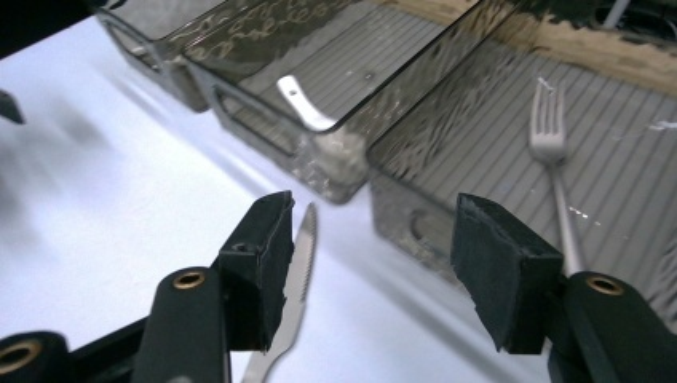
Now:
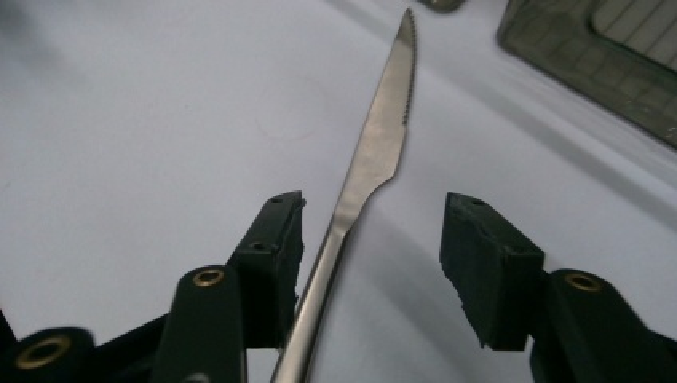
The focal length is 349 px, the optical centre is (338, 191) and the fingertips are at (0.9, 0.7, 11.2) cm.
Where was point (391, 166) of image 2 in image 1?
[290, 337]
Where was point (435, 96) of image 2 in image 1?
[329, 273]
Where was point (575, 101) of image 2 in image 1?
[429, 277]
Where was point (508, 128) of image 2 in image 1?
[380, 300]
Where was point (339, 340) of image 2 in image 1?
out of view
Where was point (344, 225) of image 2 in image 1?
out of view
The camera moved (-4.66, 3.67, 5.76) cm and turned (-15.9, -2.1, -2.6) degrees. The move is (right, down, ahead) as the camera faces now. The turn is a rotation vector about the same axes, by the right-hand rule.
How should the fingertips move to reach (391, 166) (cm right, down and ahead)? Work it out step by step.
Match in image 1: (290, 337)
Lens distortion: small
With the camera's turn undone = (290, 337) rotated by (15.9, 2.1, 2.6) degrees = (302, 230)
Disparity in x = 302 − 391 = -89 px
Pixels from centre = 302 − 338 = -36 px
Depth = (focal length × move right − pixels from centre × move ahead) ÷ disparity = (349 × (-4.66) − (-36) × 5.76) ÷ (-89) = (-1626.34 − (-207.36)) ÷ (-89) = -1418.98 ÷ (-89) = 15.9 cm
Right of the camera = (x − centre x) × depth ÷ focal length = (391 − 338) × 15.9 ÷ 349 = 2.4 cm
Down from the camera = (y − centre y) × depth ÷ focal length = (166 − 191) × 15.9 ÷ 349 = -1.1 cm
Offset = (right, down, depth) − fingertips = (2.4, -1.1, 15.9) − (0.9, 0.7, 11.2) = (1.5, -1.8, 4.7) cm
Is that point where the fingertips would close? no
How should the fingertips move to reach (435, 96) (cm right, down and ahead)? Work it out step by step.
Match in image 1: (329, 273)
Lens distortion: small
With the camera's turn undone = (329, 273) rotated by (15.9, 2.1, 2.6) degrees = (340, 174)
Disparity in x = 340 − 435 = -95 px
Pixels from centre = 340 − 338 = 2 px
Depth = (focal length × move right − pixels from centre × move ahead) ÷ disparity = (349 × (-4.66) − 2 × 5.76) ÷ (-95) = (-1626.34 − 11.52) ÷ (-95) = -1637.86 ÷ (-95) = 17.2 cm
Right of the camera = (x − centre x) × depth ÷ focal length = (435 − 338) × 17.2 ÷ 349 = 4.8 cm
Down from the camera = (y − centre y) × depth ÷ focal length = (96 − 191) × 17.2 ÷ 349 = -4.7 cm
Offset = (right, down, depth) − fingertips = (4.8, -4.7, 17.2) − (0.9, 0.7, 11.2) = (3.9, -5.4, 6.0) cm
Is that point where the fingertips would close? no
